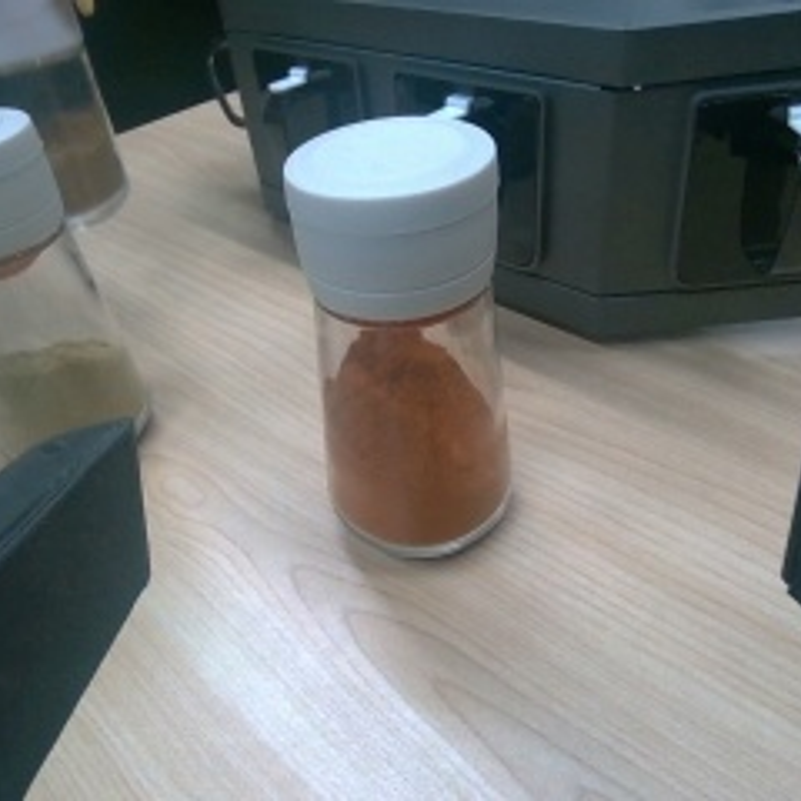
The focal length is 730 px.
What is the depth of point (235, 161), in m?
0.606
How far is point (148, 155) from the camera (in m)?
0.644
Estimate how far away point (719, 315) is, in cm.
33.6
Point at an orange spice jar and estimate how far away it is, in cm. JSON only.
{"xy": [392, 178], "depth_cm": 18.5}
